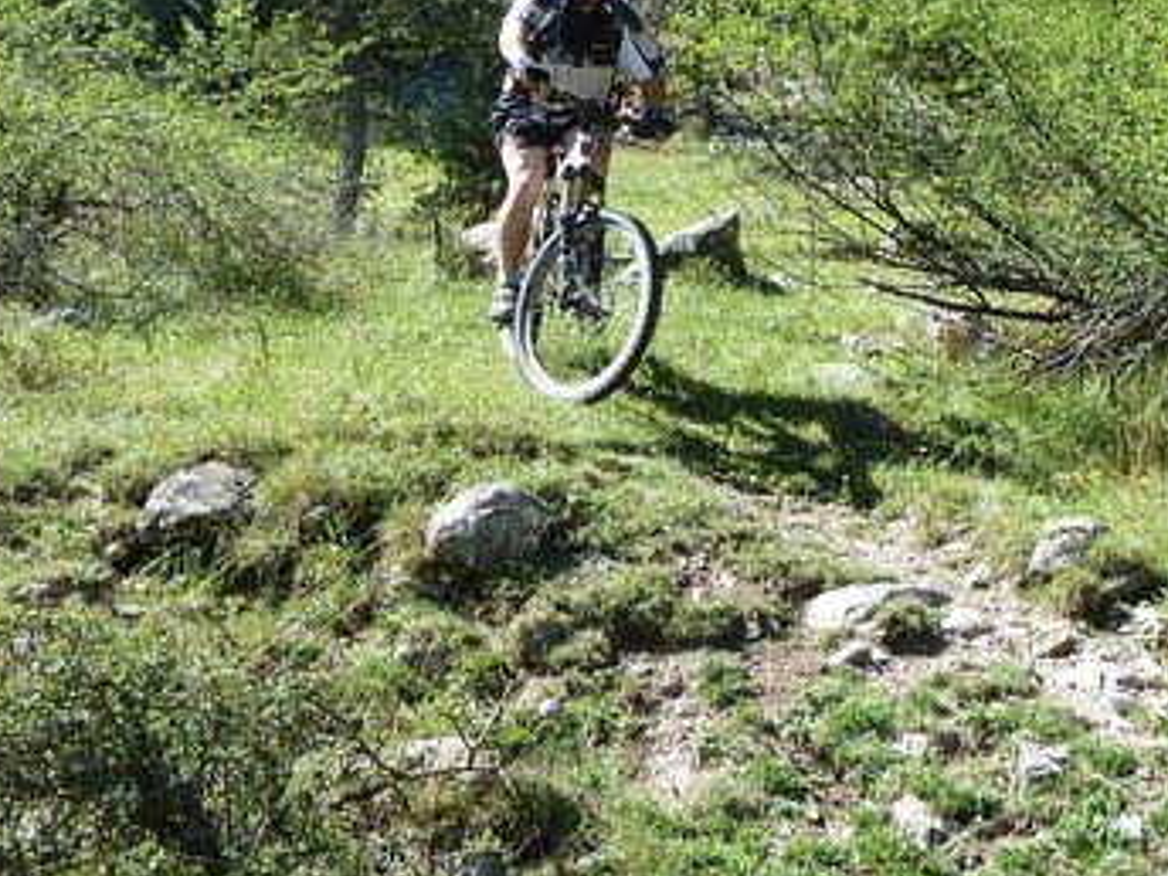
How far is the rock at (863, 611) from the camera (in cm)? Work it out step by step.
Opposite edges: (801, 623), (942, 594)
Real span ≈ 34.0 cm
Span in pixels = sqrt((942 - 801)^2 + (623 - 594)^2) = 144 px
Focal length ≈ 1960 px
Distance from the camera = focal length * real span / span in pixels = 1960 * 34.0 / 144 = 462.8 cm
